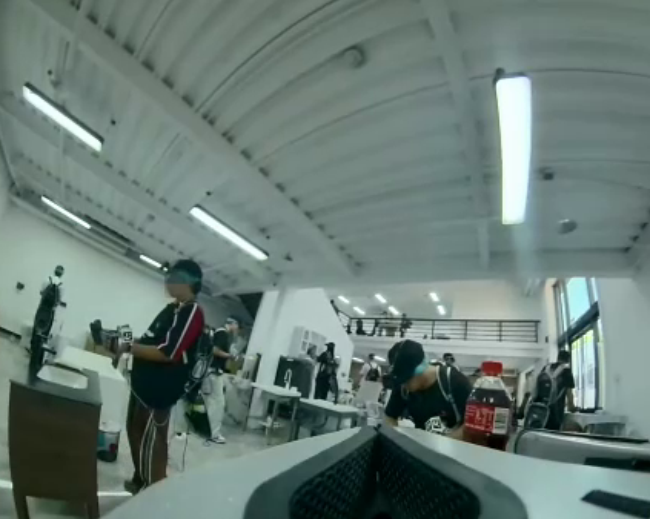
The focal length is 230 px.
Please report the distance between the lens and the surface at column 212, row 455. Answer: about 1.90 m
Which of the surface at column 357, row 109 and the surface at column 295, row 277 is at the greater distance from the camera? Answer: the surface at column 295, row 277
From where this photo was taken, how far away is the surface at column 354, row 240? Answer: about 3.00 m
